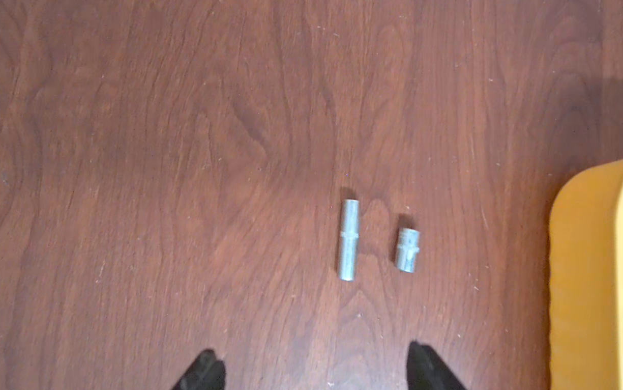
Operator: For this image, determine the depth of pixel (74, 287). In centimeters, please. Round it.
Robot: Maybe 22 centimeters.
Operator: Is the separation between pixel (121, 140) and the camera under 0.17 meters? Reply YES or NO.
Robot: NO
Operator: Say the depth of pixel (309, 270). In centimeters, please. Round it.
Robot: Its depth is about 23 centimeters.
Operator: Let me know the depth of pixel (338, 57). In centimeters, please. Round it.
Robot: Depth: 23 centimeters.
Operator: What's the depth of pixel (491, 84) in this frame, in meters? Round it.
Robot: I'd say 0.23 meters.
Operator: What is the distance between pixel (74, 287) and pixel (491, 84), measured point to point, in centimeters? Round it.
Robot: Approximately 30 centimeters.
